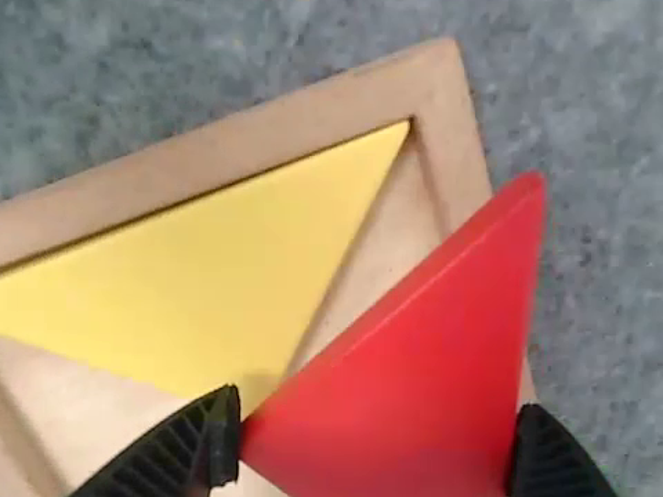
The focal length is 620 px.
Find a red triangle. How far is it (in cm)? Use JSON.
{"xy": [387, 435], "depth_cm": 11.2}
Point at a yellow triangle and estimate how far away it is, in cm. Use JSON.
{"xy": [196, 297], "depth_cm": 12.5}
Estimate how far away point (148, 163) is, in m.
0.113
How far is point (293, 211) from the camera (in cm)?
11.8
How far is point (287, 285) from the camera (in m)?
0.125
